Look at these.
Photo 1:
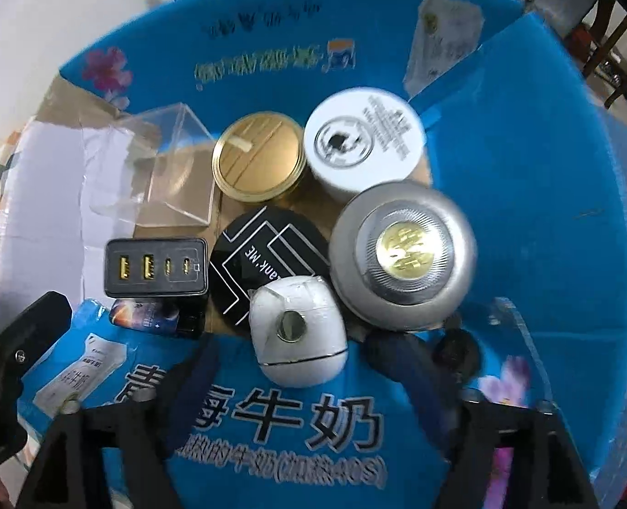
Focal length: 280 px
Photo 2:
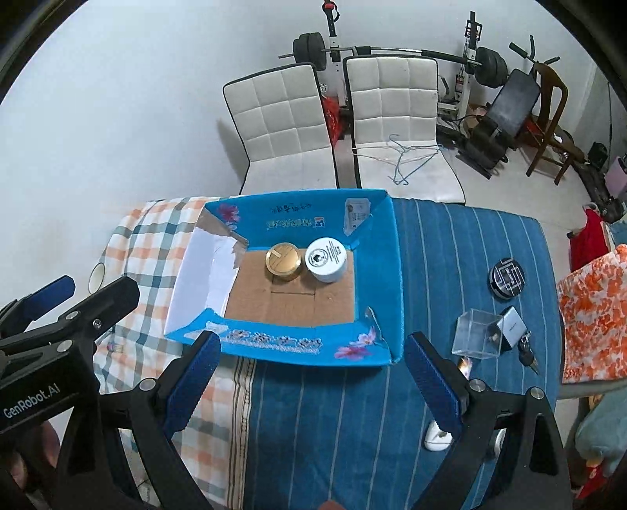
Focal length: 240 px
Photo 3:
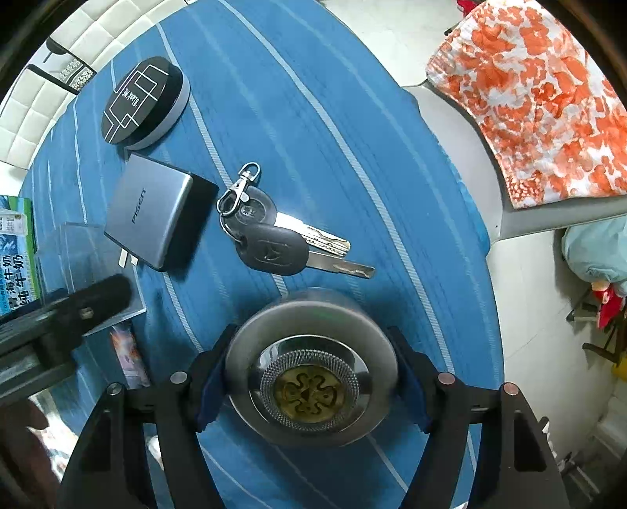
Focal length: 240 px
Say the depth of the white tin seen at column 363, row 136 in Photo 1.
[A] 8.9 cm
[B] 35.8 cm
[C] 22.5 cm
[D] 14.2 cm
[D] 14.2 cm

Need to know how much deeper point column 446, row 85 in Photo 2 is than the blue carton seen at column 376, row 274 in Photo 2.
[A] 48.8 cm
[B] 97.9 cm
[B] 97.9 cm

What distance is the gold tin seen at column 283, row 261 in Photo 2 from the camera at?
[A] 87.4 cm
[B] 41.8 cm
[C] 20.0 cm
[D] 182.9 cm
[B] 41.8 cm

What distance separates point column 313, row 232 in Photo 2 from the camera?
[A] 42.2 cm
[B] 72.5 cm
[A] 42.2 cm

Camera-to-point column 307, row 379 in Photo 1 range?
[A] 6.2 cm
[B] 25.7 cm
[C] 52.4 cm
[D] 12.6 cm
[D] 12.6 cm

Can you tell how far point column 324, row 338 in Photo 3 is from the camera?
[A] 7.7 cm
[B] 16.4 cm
[A] 7.7 cm

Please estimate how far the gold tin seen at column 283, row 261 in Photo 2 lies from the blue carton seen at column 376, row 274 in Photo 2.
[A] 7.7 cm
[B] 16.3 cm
[B] 16.3 cm

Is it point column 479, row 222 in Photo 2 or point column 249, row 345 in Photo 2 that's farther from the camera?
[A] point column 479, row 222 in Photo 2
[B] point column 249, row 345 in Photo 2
[A] point column 479, row 222 in Photo 2

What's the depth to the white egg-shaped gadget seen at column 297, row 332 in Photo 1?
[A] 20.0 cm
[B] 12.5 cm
[B] 12.5 cm

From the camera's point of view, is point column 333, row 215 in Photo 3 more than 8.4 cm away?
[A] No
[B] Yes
[B] Yes

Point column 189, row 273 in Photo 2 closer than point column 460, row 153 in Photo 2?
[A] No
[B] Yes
[B] Yes

